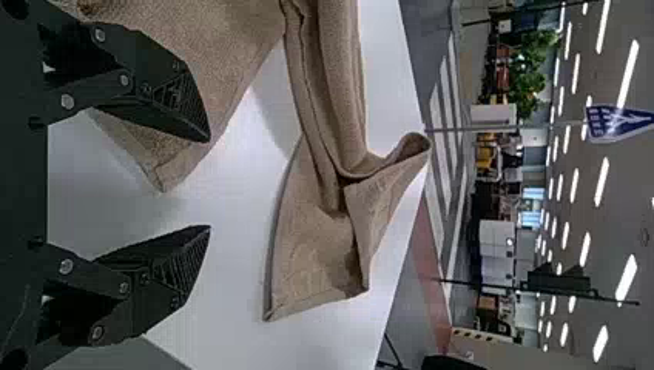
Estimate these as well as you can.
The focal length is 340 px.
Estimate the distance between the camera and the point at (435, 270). ~5.16 m
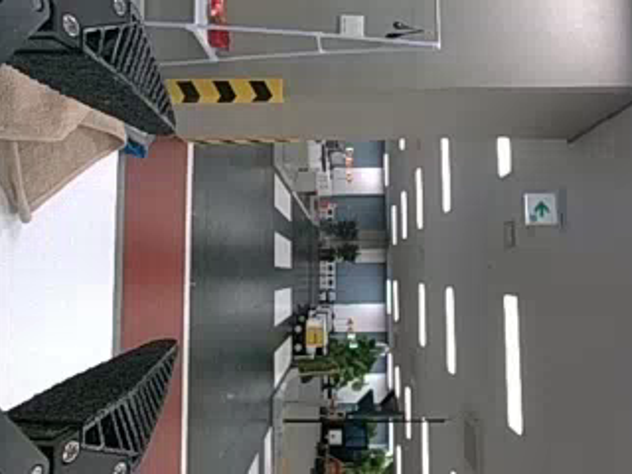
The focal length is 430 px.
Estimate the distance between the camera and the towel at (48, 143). ~0.48 m
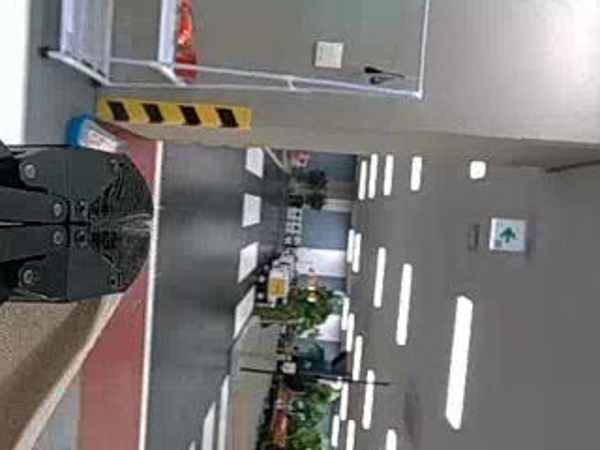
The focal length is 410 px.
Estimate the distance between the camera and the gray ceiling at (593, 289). ~2.23 m
